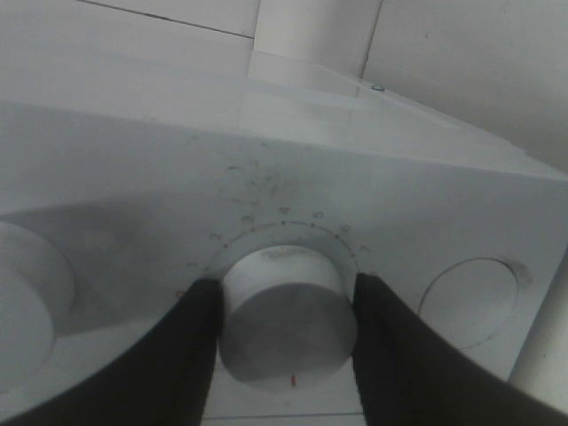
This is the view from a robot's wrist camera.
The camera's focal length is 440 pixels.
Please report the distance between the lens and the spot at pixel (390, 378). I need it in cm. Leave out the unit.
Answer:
8.7
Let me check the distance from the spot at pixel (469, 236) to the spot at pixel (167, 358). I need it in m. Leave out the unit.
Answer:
0.100
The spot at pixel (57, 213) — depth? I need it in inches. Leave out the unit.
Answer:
4.3
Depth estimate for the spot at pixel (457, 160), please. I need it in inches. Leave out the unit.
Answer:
5.3
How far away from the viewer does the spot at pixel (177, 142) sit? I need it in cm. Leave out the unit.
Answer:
11.0
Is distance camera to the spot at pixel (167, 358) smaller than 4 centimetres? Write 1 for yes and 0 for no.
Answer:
0
